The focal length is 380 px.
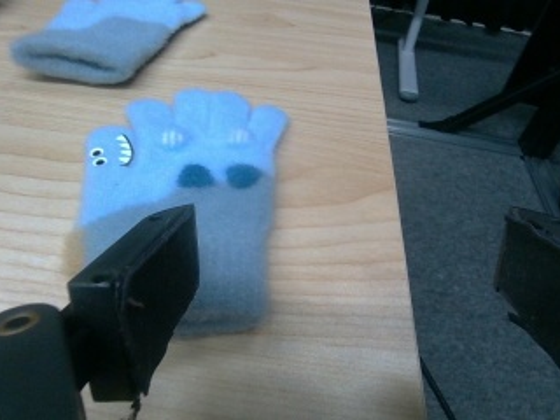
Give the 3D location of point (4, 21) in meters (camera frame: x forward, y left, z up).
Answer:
(0.250, 0.171, 0.118)

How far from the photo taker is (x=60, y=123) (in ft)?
0.612

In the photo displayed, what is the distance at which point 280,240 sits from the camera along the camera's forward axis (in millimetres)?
148

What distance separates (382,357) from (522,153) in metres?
1.351

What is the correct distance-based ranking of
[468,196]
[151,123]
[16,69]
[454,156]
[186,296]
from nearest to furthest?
[186,296]
[151,123]
[16,69]
[468,196]
[454,156]

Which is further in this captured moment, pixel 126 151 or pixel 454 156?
pixel 454 156

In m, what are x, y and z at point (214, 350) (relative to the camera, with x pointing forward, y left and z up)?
(0.118, 0.020, -0.043)

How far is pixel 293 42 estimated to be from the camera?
26.5 cm

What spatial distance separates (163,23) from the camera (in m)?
0.241

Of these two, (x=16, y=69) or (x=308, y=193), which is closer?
(x=308, y=193)

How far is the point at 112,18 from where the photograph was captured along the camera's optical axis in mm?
238

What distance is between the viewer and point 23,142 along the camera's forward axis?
175mm

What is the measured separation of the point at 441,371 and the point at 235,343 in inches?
28.78

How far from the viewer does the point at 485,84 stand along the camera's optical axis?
58.64 inches

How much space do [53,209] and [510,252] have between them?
0.155 meters

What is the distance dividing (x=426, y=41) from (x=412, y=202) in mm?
1112

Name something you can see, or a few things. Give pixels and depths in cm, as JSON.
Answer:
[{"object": "grey cuff", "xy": [104, 41], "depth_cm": 20.9}]

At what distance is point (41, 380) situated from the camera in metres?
0.049
